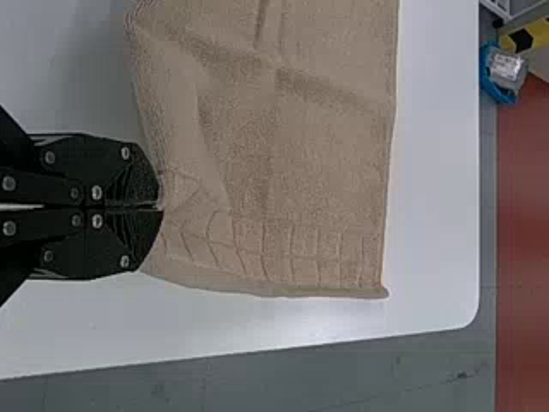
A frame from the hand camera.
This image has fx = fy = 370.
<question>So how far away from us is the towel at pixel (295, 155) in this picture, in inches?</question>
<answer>13.7</answer>
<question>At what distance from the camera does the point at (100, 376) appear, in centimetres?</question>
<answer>98.7</answer>
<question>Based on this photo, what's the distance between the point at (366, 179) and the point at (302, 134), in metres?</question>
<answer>0.089</answer>
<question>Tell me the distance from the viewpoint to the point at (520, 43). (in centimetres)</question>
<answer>200.0</answer>
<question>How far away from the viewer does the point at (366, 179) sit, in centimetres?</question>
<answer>39.1</answer>
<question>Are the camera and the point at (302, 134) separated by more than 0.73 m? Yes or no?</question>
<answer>No</answer>
